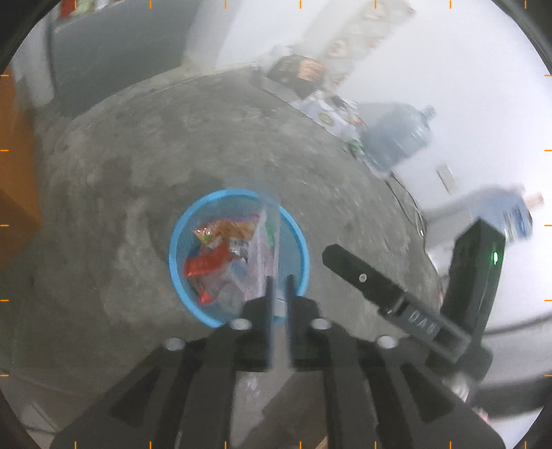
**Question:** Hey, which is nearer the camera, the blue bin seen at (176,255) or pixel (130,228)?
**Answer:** the blue bin seen at (176,255)

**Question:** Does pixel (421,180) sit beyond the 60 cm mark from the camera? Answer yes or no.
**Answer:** yes

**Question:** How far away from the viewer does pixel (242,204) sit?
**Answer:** about 40 cm

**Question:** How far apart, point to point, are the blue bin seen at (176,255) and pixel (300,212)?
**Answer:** about 49 cm

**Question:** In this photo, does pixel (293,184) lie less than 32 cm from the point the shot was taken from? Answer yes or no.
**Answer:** no

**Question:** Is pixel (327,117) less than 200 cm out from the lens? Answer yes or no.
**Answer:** yes

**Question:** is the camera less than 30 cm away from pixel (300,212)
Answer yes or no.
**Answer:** no

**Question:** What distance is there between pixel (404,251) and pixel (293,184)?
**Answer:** about 69 cm

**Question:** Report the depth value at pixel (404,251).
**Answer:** about 95 cm

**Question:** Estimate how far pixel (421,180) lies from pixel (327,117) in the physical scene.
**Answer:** about 72 cm

